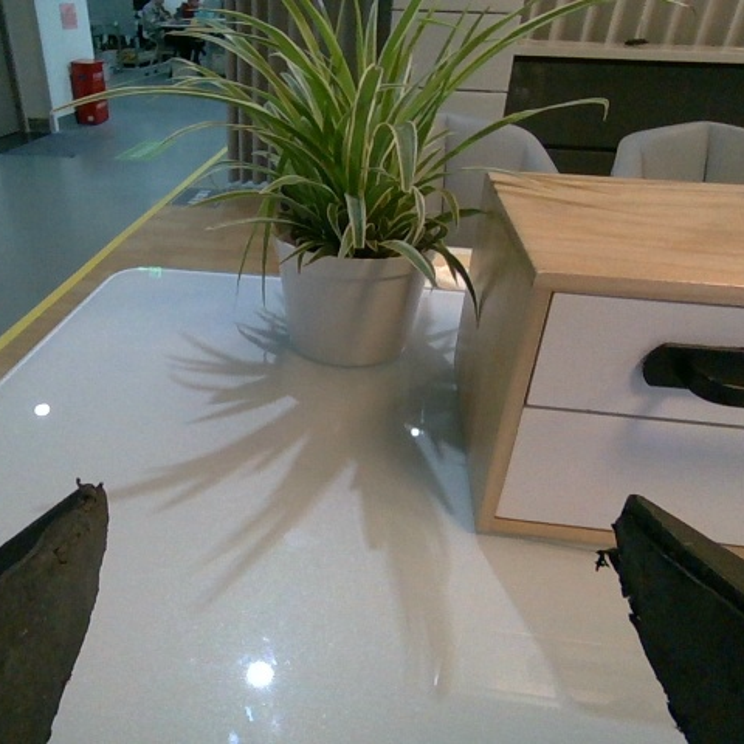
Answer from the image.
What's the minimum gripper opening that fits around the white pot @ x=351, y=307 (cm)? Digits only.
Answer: 14.6
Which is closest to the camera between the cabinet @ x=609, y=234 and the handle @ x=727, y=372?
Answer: handle
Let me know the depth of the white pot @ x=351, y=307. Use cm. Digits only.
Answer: 62.6
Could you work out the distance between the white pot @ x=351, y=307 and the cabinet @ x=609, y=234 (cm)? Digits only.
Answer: 26.2
